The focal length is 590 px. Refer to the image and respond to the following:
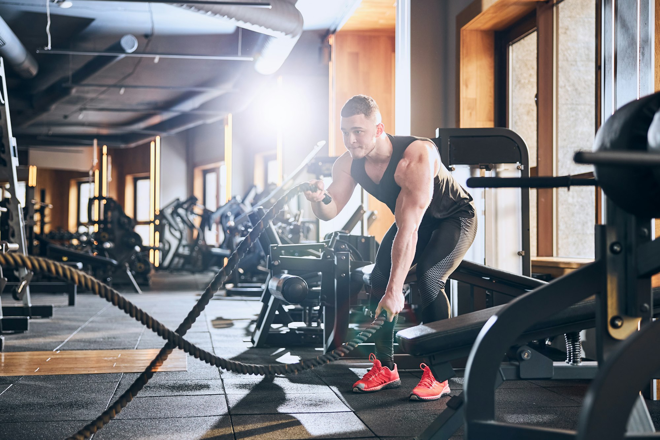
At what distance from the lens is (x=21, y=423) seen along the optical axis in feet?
6.70

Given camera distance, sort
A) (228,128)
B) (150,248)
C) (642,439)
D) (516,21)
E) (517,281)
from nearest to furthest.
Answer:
(642,439) < (517,281) < (516,21) < (150,248) < (228,128)

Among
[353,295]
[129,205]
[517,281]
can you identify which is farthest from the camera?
[129,205]

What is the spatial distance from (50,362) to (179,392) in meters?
1.01

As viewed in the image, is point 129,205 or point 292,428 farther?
point 129,205

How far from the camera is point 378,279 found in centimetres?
259

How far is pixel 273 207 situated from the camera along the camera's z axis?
2.10m

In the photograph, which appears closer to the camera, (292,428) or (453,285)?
(292,428)

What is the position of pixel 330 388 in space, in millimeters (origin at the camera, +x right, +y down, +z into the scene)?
(2, 751, 2639)

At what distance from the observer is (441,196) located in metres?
2.48

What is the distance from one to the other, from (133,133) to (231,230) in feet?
24.4

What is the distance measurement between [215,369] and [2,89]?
2.31 m

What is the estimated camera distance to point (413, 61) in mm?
4492

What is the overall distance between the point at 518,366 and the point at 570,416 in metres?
0.73

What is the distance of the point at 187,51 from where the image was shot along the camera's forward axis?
841cm

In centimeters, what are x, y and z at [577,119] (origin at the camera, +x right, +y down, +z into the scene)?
(155, -63, 370)

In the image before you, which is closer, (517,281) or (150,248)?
(517,281)

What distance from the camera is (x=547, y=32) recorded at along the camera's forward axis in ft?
12.2

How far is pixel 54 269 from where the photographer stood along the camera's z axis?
119 centimetres

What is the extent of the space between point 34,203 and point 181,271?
15.4 ft

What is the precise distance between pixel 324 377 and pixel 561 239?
6.12 feet

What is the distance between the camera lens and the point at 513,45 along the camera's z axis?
4258mm

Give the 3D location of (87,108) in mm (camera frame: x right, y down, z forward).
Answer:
(-4381, -2013, 10656)
